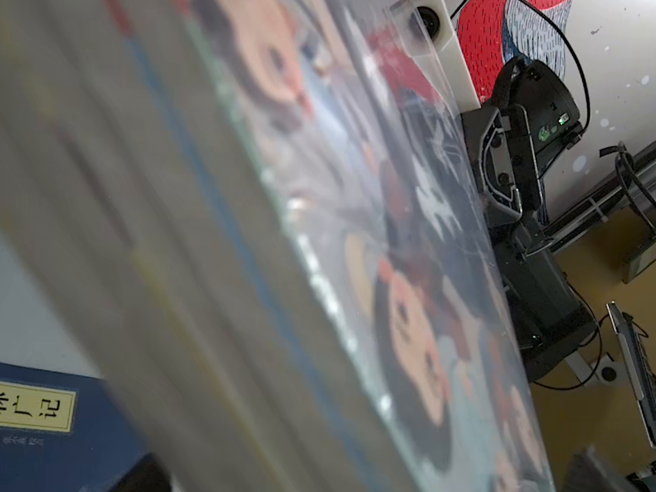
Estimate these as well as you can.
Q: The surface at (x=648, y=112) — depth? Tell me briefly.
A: I'd estimate 694 millimetres.
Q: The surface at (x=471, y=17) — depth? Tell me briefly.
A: I'd estimate 627 millimetres.
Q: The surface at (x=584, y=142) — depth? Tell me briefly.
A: I'd estimate 721 millimetres.
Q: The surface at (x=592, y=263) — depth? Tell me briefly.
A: I'd estimate 863 millimetres.
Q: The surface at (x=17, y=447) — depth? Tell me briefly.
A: I'd estimate 368 millimetres.
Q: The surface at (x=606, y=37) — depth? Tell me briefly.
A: I'd estimate 635 millimetres.
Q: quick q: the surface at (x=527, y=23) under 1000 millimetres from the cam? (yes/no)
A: yes
